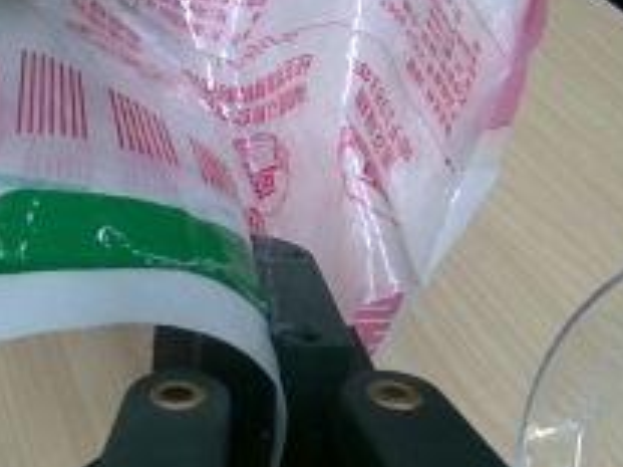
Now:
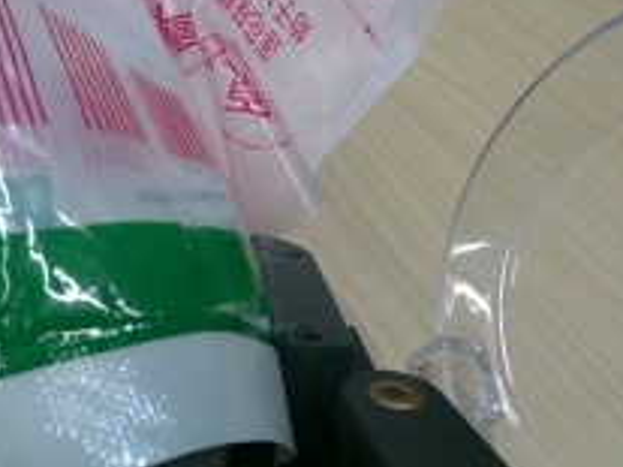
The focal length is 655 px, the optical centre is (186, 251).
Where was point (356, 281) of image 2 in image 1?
hidden
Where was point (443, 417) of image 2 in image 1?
on the gripper
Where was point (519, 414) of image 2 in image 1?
out of view
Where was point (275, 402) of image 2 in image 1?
out of view
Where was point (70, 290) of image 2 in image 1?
out of view
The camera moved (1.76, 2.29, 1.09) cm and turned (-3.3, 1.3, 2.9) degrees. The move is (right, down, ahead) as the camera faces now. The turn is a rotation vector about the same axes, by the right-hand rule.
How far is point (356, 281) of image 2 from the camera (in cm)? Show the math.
Same point in image 1: hidden, so can't triangulate
Depth: about 26.4 cm
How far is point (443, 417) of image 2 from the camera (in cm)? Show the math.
Same point in image 1: it moves with the camera, so can't triangulate
Depth: about 7.0 cm
